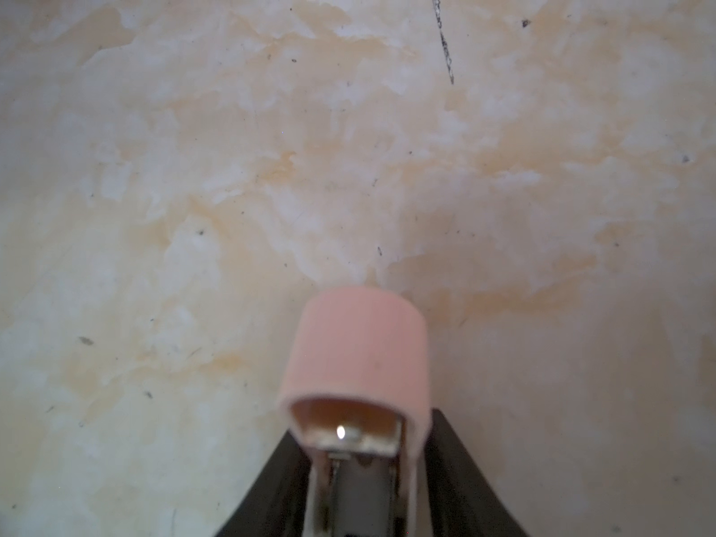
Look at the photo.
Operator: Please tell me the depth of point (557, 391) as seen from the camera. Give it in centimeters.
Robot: Approximately 9.7cm.
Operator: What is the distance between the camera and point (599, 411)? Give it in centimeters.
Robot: Roughly 9.4cm from the viewpoint.
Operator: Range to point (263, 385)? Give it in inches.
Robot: I'd estimate 4.3in.
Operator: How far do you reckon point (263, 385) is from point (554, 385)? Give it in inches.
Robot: About 3.9in apart.
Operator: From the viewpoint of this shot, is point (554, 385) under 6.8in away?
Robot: Yes.
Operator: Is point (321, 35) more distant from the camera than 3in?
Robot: Yes.
